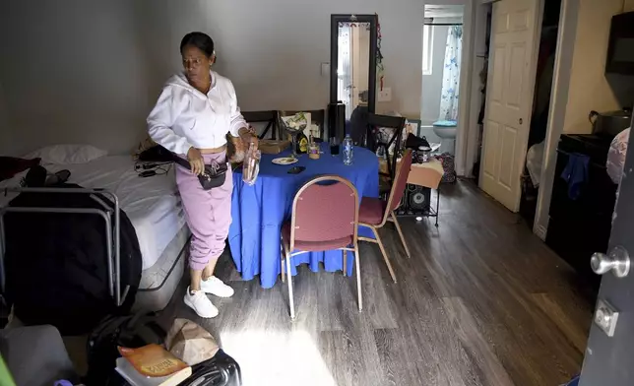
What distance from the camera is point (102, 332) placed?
181 cm

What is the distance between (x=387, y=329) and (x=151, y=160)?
2.33m

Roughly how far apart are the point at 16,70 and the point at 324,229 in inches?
130

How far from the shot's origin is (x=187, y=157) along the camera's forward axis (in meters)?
2.18

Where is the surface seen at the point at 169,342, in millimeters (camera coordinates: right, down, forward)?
(-601, 609, 1856)

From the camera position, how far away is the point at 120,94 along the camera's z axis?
13.6 feet

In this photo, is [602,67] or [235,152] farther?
[602,67]

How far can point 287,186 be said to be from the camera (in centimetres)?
265

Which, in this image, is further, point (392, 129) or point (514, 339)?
point (392, 129)

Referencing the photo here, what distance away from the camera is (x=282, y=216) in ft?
8.85

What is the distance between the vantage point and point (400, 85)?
15.7ft

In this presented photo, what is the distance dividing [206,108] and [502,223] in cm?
279

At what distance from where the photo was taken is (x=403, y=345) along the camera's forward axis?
228 centimetres

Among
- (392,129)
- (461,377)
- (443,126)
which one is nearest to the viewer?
(461,377)

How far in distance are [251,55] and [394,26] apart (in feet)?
4.83

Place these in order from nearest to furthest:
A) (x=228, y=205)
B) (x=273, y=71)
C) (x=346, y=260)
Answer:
(x=228, y=205), (x=346, y=260), (x=273, y=71)

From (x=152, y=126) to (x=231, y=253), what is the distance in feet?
3.51

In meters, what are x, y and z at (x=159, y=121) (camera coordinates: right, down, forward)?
(-0.76, -0.34, 2.19)

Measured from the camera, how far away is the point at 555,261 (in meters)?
3.18

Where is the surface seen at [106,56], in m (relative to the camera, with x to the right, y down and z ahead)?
(-1.86, -1.21, 4.03)

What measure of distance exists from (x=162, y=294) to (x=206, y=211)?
0.54 m

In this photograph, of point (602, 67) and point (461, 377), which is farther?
point (602, 67)

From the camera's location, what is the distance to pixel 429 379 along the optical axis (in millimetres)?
2045
